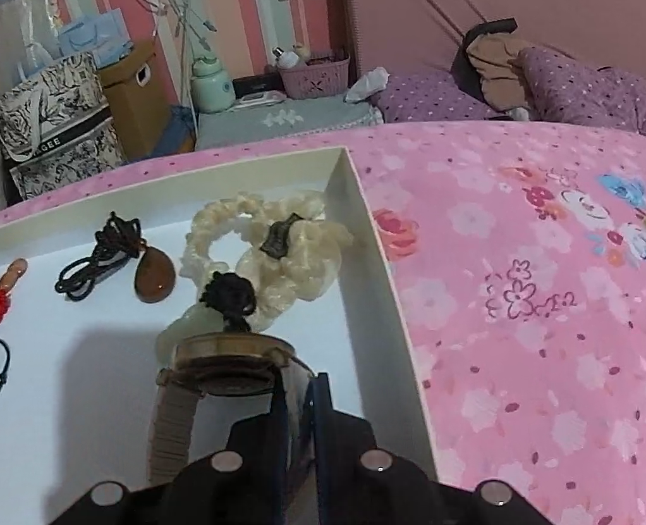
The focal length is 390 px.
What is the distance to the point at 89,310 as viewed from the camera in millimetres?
187

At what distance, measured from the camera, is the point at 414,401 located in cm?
11.6

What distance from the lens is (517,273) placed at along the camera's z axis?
17.0 cm

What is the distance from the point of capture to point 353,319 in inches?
6.68

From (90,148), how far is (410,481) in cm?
84.3

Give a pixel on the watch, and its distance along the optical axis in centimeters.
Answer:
(227, 368), 10.7 centimeters

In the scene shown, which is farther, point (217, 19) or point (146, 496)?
point (217, 19)

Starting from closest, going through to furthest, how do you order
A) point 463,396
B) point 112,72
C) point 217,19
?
point 463,396 → point 112,72 → point 217,19

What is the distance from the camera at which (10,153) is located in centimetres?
59.8

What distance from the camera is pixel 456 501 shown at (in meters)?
0.065

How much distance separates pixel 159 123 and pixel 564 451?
110.4cm

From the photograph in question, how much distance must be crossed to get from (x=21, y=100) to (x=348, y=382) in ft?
2.694

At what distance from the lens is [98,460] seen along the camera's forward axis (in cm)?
13.2

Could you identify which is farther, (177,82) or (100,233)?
(177,82)

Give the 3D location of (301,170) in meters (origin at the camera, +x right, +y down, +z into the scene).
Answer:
(-0.012, -0.051, 0.211)

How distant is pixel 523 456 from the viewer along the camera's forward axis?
119 mm

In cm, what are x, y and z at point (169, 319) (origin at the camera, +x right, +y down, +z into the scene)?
(-7.5, 2.7, 18.0)

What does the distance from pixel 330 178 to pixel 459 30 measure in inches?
37.89
